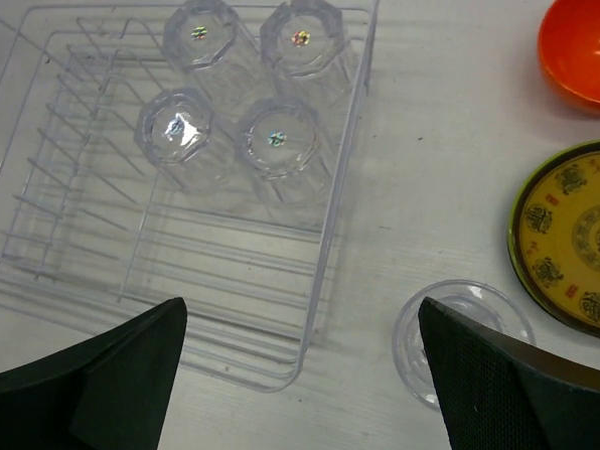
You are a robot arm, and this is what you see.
With respect to the fingertips, the yellow-patterned olive plate @ x=562, y=242 shows up on the right side of the frame.
To get the yellow-patterned olive plate @ x=562, y=242 to the position of the dish rack @ x=86, y=241, move it in camera terms 44.0 cm to the left, 0.3 cm up and 13.3 cm forward.
